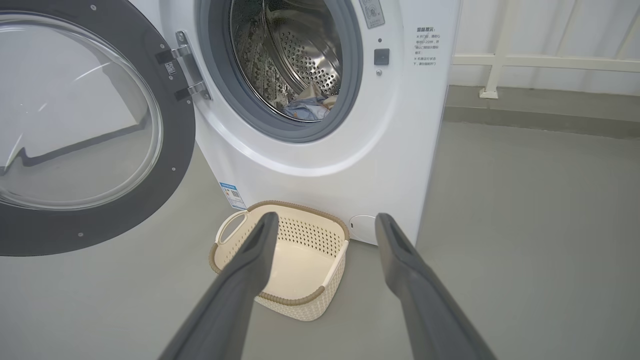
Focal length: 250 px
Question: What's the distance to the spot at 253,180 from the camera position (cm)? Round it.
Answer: 68cm

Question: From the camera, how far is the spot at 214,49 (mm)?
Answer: 491mm

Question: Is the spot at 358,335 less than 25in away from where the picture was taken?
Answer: yes

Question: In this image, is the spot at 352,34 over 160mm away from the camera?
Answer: yes

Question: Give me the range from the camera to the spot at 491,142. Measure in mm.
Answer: 962mm

